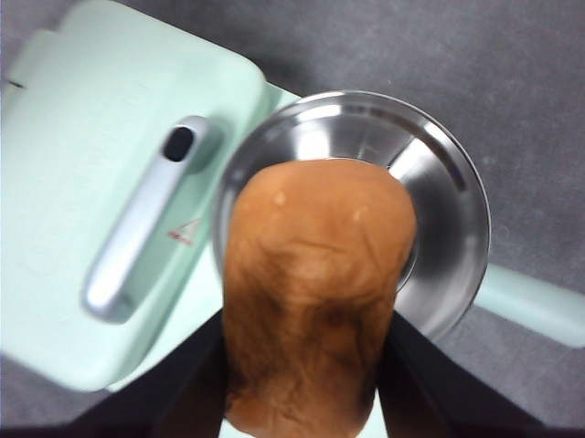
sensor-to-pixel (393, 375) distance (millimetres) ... 95
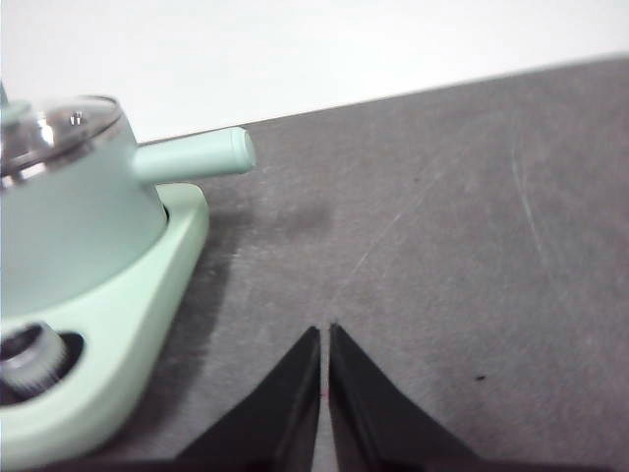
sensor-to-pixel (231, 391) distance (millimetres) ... 273
